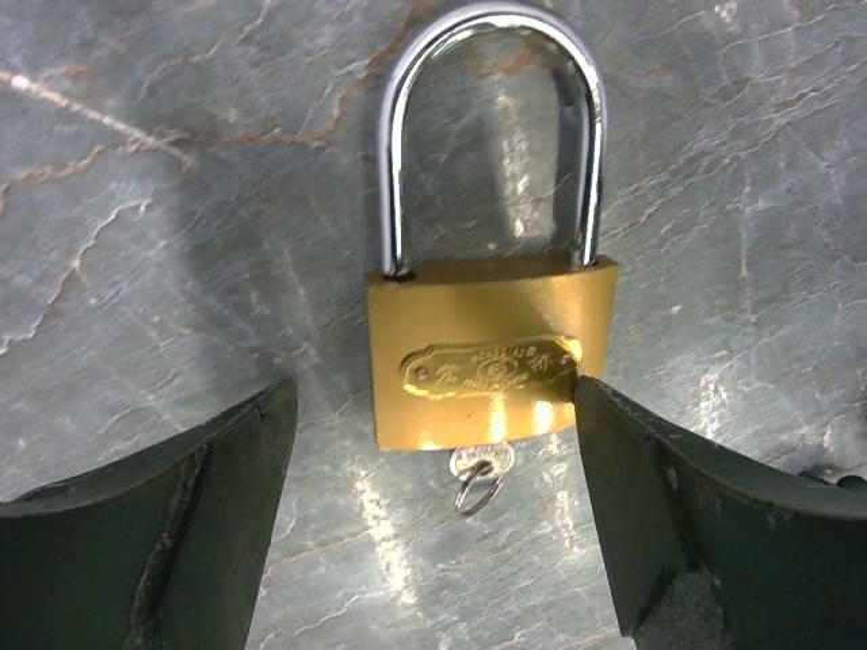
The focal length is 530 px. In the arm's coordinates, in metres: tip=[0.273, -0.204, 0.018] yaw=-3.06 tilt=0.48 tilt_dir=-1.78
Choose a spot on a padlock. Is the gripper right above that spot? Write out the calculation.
Padlock: at (480, 341)
Going straight down, the gripper lands at: (435, 393)
Offset right in the image ≈ 0.011 m
Offset up in the image ≈ 0.020 m
Image right, in the arm's axes = (cos(yaw), sin(yaw)) = (cos(-3.06), sin(-3.06)) = (-0.997, -0.082)
Image up, in the arm's axes = (-sin(yaw), cos(yaw)) = (0.082, -0.997)
Move = offset right × image right + offset up × image up = 0.011 × (-0.997, -0.082) + 0.020 × (0.082, -0.997) = (-0.009, -0.021) m
Goal = tip + move = (0.273, -0.204) + (-0.009, -0.021) = (0.264, -0.225) m
Distance to move = √((-0.009)² + (-0.021)²) = 0.023 m
Lined up (within 0.02 m)? 0.023 ≥ 0.02, so no
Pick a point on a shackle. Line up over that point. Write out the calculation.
Shackle: at (468, 20)
Going straight down, the gripper lands at: (435, 393)
Offset right in the image ≈ 0.009 m
Offset up in the image ≈ 0.093 m
Image right, in the arm's axes = (cos(yaw), sin(yaw)) = (cos(-3.06), sin(-3.06)) = (-0.997, -0.082)
Image up, in the arm's axes = (-sin(yaw), cos(yaw)) = (0.082, -0.997)
Move = offset right × image right + offset up × image up = 0.009 × (-0.997, -0.082) + 0.093 × (0.082, -0.997) = (-0.001, -0.093) m
Goal = tip + move = (0.273, -0.204) + (-0.001, -0.093) = (0.272, -0.297) m
Distance to move = √((-0.001)² + (-0.093)²) = 0.093 m
Lined up before the move (within 0.02 m)? 0.093 ≥ 0.02, so no
